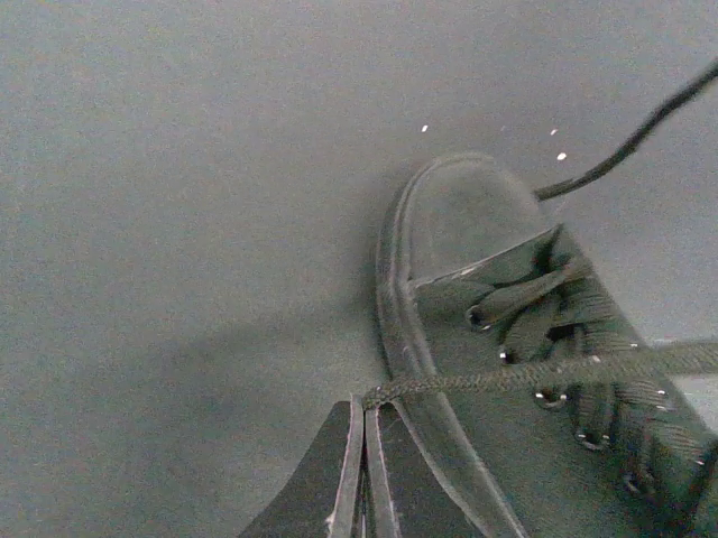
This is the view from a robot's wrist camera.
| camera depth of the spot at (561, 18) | 30 centimetres. |
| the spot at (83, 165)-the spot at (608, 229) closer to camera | The spot at (83, 165). |
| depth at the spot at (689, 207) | 25 centimetres. |
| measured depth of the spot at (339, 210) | 20 centimetres. |
